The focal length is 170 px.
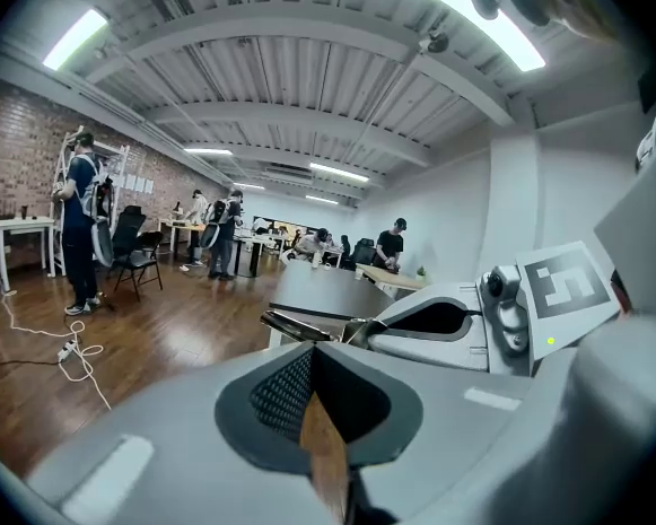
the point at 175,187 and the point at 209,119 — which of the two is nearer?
the point at 209,119

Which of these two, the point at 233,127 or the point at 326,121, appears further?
the point at 233,127

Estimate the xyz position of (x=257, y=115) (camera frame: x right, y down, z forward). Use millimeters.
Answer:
(-1047, -2292, 2000)

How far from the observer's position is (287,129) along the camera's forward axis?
2.84m

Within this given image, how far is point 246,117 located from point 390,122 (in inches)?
88.61

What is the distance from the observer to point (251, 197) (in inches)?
201.68

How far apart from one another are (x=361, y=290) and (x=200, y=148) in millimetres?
4157

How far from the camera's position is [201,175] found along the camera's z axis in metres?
4.58

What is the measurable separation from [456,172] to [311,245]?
8.452 ft

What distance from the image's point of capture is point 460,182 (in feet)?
6.46

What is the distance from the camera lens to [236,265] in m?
3.27

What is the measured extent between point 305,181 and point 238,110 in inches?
123.68

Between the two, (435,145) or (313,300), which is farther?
(435,145)

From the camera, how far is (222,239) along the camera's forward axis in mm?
2612

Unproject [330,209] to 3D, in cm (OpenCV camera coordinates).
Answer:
(8.7, -179.4, 557.9)

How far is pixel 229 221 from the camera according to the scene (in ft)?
8.57

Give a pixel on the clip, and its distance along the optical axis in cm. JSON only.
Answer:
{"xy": [298, 330], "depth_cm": 14.2}

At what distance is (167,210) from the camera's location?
3439 millimetres
